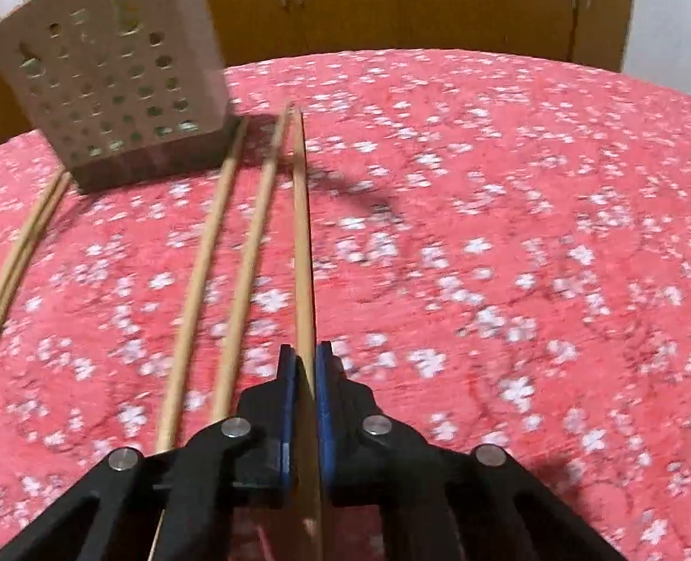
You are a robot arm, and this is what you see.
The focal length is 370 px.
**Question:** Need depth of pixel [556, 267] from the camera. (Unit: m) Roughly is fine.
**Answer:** In camera coordinates, pixel [556, 267] has a depth of 0.15 metres.

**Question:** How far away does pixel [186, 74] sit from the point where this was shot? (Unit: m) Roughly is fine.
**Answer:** From the lens, pixel [186, 74] is about 0.16 metres away.

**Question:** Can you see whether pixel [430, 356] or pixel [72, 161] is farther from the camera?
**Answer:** For pixel [430, 356] versus pixel [72, 161], the deeper object is pixel [72, 161].

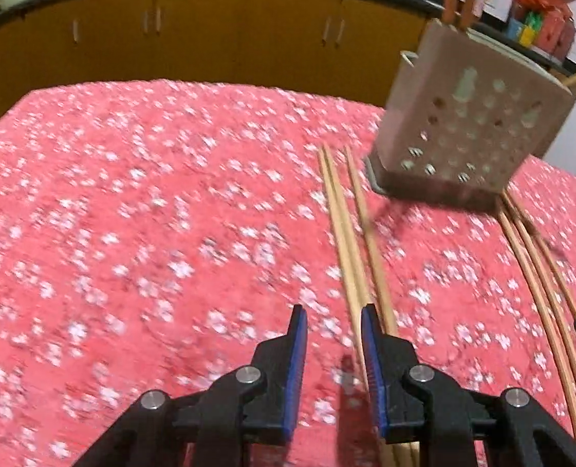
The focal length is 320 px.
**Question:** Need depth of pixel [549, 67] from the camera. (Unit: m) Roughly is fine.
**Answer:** In camera coordinates, pixel [549, 67] has a depth of 1.08 metres.

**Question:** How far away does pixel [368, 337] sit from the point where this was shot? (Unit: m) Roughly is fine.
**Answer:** From the lens, pixel [368, 337] is about 0.10 metres away.

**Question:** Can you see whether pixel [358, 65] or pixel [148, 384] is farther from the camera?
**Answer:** For pixel [358, 65] versus pixel [148, 384], the deeper object is pixel [358, 65].

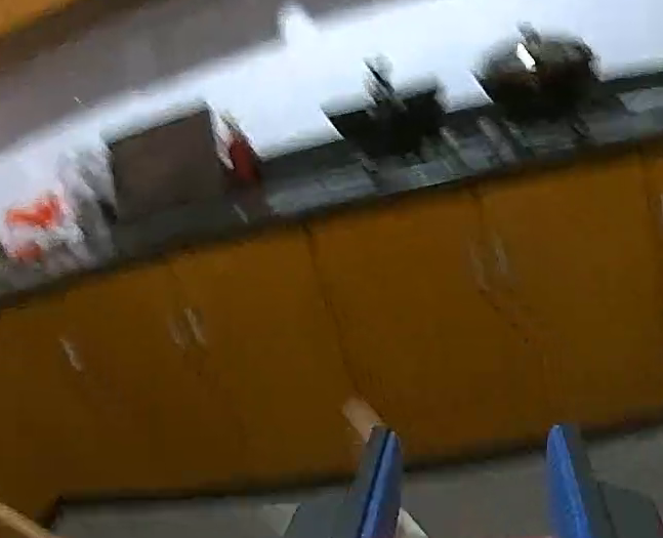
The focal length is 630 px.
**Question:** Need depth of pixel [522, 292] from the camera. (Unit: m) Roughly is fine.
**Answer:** In camera coordinates, pixel [522, 292] has a depth of 1.37 metres.

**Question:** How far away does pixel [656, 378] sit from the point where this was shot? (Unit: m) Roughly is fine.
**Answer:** From the lens, pixel [656, 378] is about 1.36 metres away.

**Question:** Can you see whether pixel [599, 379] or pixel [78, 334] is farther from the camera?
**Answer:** For pixel [599, 379] versus pixel [78, 334], the deeper object is pixel [78, 334].

